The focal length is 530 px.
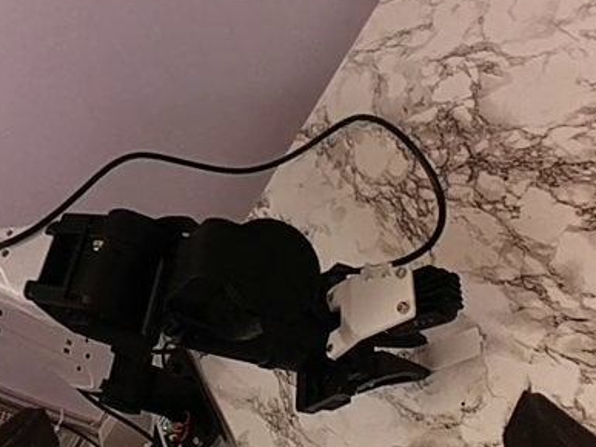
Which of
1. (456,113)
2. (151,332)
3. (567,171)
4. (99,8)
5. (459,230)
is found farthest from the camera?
(99,8)

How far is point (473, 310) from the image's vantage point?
1.355ft

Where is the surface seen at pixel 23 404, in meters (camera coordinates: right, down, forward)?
(-0.467, 0.324, 0.802)

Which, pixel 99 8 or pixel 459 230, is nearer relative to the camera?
pixel 459 230

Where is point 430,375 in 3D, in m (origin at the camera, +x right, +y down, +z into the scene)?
(0.109, 0.125, 0.417)

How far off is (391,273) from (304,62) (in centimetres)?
57.1

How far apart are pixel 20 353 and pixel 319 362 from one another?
64.5 cm

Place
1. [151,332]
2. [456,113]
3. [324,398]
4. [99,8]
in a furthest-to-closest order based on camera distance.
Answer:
[99,8] > [456,113] > [324,398] > [151,332]

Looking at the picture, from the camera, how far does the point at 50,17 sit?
0.65 m

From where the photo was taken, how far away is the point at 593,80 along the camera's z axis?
0.40m

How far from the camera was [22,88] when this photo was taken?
658 millimetres

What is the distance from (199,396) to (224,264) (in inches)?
17.59

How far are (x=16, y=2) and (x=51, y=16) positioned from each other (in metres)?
0.06

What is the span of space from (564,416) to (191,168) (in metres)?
0.75

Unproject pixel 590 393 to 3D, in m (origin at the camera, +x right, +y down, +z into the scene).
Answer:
(0.193, 0.116, 0.304)

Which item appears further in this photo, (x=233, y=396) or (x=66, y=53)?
(x=66, y=53)

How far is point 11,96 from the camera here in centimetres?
65.5

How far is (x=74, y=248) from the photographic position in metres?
0.32

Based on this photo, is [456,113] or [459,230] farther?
[456,113]

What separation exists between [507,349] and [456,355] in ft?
0.15

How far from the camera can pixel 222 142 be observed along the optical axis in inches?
31.80

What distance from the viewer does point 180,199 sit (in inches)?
31.57

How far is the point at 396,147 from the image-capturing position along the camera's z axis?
0.58 meters
